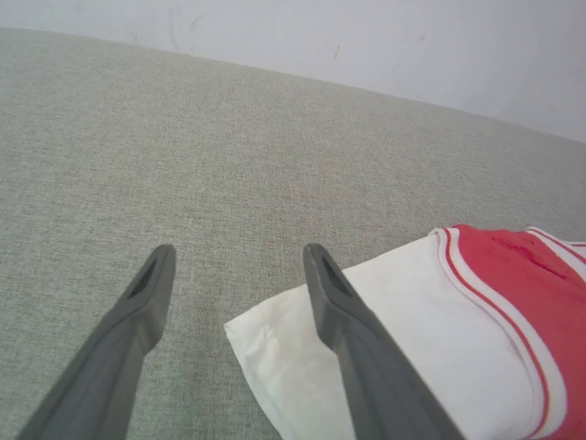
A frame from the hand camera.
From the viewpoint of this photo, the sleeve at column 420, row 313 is 0.159 m away.
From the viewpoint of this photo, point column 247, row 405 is 0.127 m away.
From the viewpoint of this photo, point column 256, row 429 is 0.123 m away.
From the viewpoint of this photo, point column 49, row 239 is 0.144 m away.
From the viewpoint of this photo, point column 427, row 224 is 0.222 m away.
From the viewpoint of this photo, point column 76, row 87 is 0.237 m away.
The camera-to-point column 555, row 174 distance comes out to 0.337 m.
